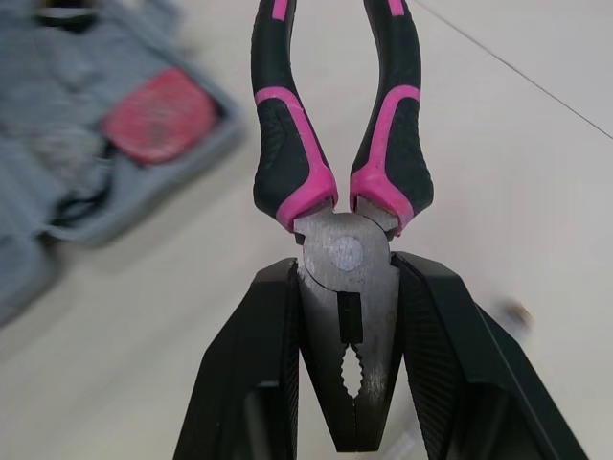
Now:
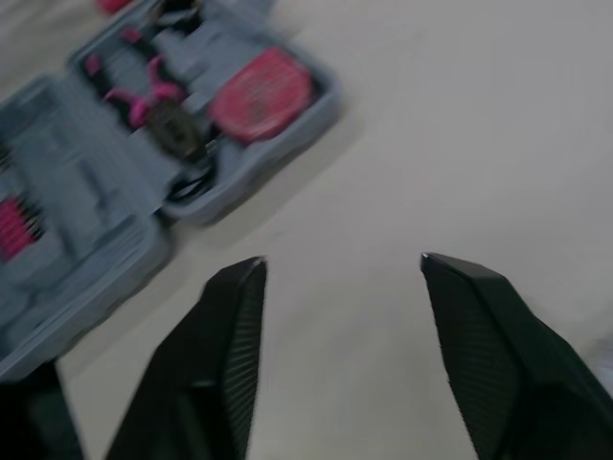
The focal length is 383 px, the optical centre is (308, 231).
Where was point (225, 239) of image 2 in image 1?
[119, 263]
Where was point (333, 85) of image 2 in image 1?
[236, 115]
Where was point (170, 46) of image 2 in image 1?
[59, 46]
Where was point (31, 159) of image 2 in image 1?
out of view
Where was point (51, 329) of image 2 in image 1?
out of view
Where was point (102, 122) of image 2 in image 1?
out of view
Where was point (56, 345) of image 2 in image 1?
out of view
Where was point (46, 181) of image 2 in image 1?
out of view
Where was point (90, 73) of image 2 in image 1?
out of view
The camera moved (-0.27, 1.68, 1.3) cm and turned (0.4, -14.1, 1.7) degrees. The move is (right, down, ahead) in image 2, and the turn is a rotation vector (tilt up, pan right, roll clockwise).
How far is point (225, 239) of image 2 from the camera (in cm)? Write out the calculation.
In image 1: (119, 263)
Lens distortion: small
Corrected for the turn = (119, 263) rotated by (-0.4, 14.1, -1.7) degrees = (226, 267)
Disparity in y = 267 - 239 = 28 px
Pixels from centre = 267 - 231 = 36 px
Depth = (focal length × move down - pixels from centre × move ahead) / disparity = (383 × 1.68 - 36 × 1.3) / 28 = (643.44 - 46.8) / 28 = 596.64 / 28 = 21.3 cm
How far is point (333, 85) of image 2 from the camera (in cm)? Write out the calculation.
In image 1: (236, 115)
Lens distortion: small
Corrected for the turn = (236, 115) rotated by (-0.4, 14.1, -1.7) degrees = (328, 121)
Disparity in y = 121 - 85 = 36 px
Pixels from centre = 121 - 231 = -110 px
Depth = (focal length × move down - pixels from centre × move ahead) / disparity = (383 × 1.68 - (-110) × 1.3) / 36 = (643.44 - (-143)) / 36 = 786.44 / 36 = 21.8 cm
